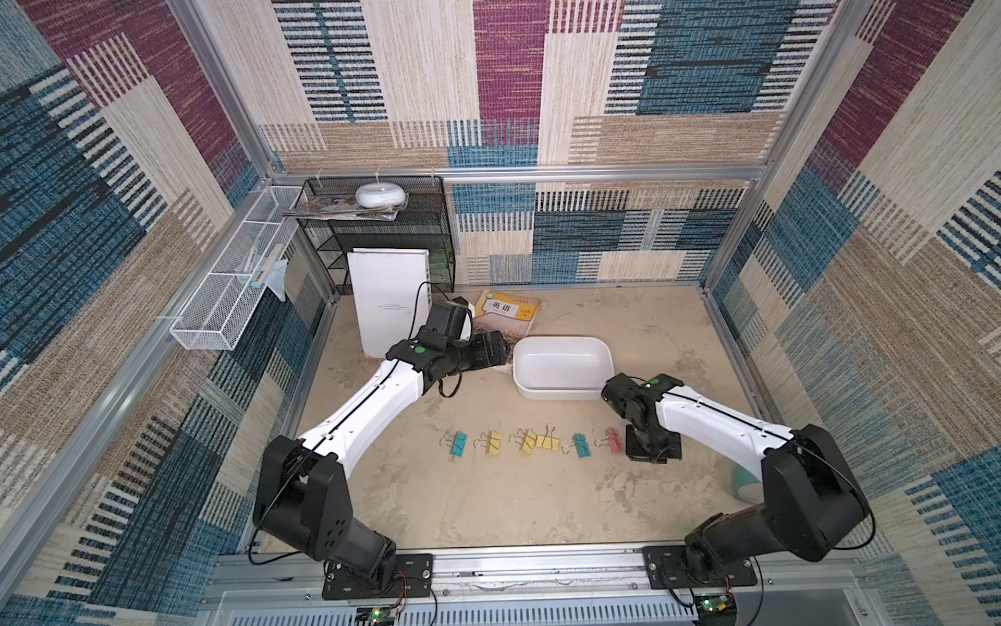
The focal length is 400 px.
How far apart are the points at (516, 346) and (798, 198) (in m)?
0.72
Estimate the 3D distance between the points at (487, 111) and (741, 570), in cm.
104.9
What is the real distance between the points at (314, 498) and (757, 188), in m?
1.13
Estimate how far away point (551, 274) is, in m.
1.24
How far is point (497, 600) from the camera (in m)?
0.73
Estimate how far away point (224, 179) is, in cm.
81.4
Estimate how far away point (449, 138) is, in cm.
90.4
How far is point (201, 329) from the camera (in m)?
0.69
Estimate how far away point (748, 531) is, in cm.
54.7
